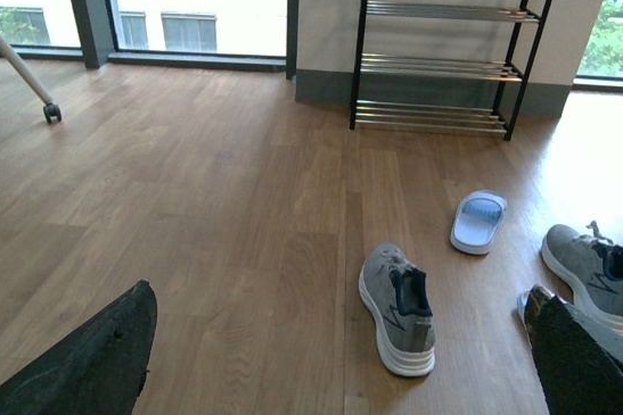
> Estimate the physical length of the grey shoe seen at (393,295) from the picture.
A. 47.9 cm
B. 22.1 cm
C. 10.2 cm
B
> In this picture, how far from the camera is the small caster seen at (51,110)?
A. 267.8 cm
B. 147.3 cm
B
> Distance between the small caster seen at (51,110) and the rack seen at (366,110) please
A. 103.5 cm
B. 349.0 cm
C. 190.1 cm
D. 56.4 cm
A
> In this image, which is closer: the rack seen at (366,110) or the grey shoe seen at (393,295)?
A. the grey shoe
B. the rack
A
